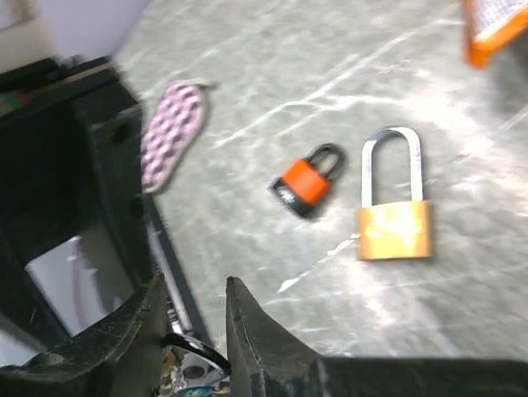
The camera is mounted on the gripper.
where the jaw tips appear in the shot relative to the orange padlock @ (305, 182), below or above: below
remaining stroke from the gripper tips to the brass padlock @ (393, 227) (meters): 0.134
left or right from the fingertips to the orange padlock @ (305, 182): right
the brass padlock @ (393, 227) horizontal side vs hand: right
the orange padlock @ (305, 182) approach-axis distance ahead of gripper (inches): 7.9
